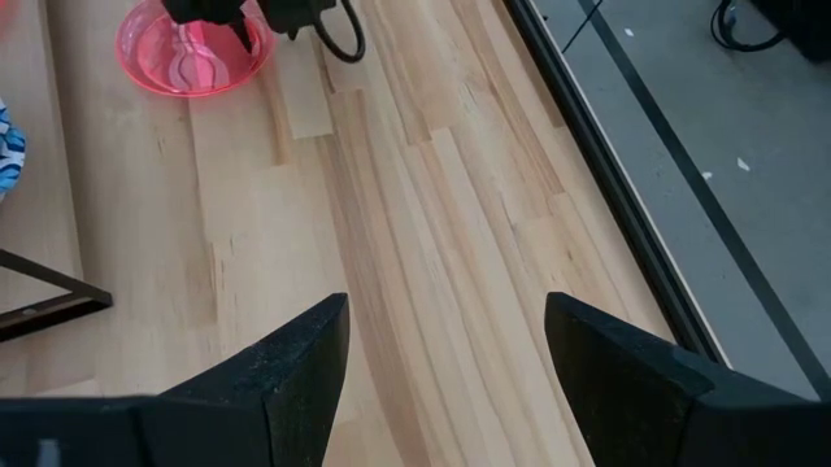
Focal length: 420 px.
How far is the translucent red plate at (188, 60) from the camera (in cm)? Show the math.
Real size ≈ 15.3 cm
Edge pixels: (116, 47), (271, 50)
Size in the image = √((271 − 116)² + (50 − 47)²) = 155 px
Distance from the camera = focal length × real size ÷ size in the image = 420 × 15.3 ÷ 155 = 41.5 cm
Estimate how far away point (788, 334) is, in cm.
132.1
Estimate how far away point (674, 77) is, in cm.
169.6
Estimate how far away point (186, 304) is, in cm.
34.7
